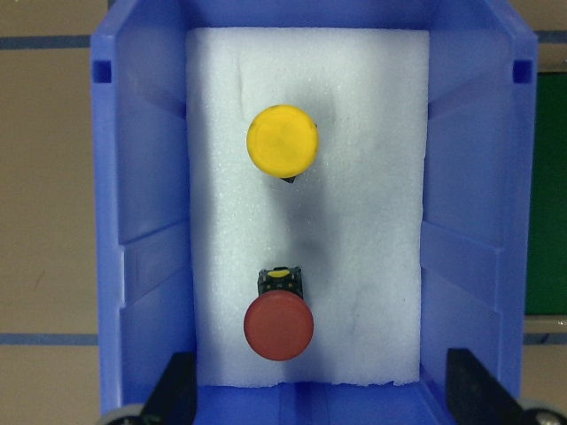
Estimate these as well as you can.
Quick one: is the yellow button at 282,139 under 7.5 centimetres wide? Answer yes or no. yes
